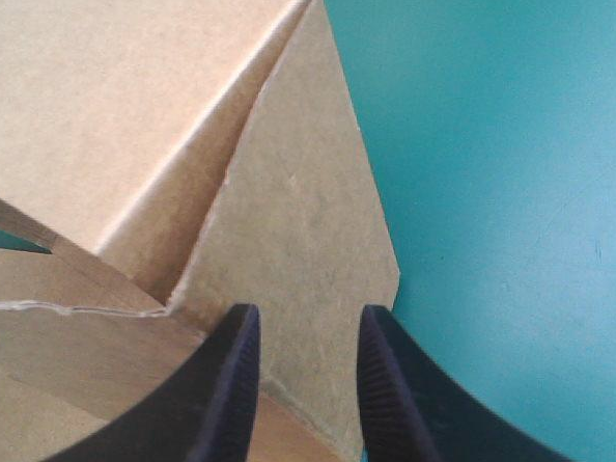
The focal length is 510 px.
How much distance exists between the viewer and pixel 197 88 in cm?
11.7

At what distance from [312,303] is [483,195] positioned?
156 millimetres

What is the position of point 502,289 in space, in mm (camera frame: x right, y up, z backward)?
(100, -30, -268)

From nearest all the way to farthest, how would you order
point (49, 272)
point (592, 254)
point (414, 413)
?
1. point (414, 413)
2. point (592, 254)
3. point (49, 272)

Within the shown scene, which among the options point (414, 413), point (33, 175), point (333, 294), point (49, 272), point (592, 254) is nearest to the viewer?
point (414, 413)

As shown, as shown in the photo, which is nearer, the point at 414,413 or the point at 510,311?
the point at 414,413

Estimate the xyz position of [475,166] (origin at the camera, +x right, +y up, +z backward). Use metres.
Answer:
(0.096, 0.037, -0.293)

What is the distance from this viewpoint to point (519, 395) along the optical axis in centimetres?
25.6

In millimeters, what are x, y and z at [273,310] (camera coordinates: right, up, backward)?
(-10, -23, -146)

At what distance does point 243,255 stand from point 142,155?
3.6 centimetres

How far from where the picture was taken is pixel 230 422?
8.5 cm

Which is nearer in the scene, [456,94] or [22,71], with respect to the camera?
[22,71]

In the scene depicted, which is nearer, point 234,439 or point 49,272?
point 234,439

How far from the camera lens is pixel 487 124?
0.296 metres

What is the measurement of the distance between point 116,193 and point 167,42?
47 mm

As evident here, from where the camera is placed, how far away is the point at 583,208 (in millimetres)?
264

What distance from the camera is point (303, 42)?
0.137 metres

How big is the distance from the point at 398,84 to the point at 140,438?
29.7 centimetres

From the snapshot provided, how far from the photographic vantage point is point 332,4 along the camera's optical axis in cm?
36.7

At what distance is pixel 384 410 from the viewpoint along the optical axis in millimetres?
94

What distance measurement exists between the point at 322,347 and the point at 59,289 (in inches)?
8.58

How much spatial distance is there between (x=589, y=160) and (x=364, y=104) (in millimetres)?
136

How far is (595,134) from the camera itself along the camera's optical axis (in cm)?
27.1
